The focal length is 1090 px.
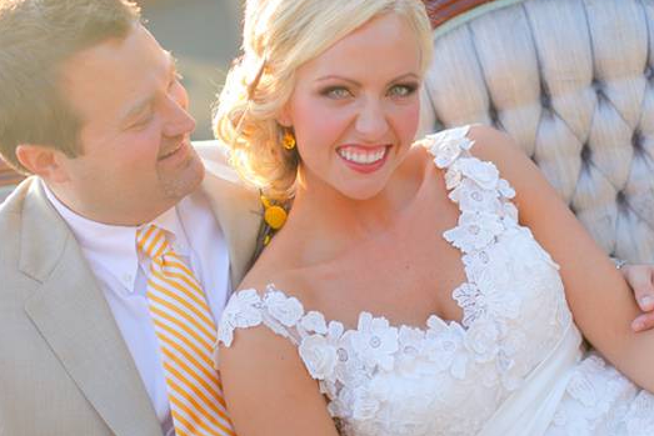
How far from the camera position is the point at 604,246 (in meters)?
2.76

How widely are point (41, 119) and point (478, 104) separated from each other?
1056 mm

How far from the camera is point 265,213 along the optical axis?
96.3 inches

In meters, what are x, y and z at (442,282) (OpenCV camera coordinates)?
(0.25, 0.14, 2.33)

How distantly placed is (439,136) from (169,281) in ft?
2.33

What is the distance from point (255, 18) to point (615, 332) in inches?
40.6

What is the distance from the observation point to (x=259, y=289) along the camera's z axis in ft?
7.32

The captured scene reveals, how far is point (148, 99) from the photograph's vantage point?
226cm

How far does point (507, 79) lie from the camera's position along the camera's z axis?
8.78 ft

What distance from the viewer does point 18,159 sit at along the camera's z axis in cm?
231

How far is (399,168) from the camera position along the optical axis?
2.50m

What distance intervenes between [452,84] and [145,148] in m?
0.82

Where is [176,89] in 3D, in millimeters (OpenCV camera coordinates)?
(-323, -277, 2367)

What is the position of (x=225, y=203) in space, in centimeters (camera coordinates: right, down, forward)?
(-22, -3, 244)

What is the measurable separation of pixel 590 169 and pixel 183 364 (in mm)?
1165

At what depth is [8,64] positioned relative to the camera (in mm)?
2186

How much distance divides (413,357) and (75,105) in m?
0.85

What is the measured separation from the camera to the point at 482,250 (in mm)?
2333

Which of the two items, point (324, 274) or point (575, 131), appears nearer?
point (324, 274)

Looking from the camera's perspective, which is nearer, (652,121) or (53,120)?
(53,120)

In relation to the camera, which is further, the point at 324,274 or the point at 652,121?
the point at 652,121
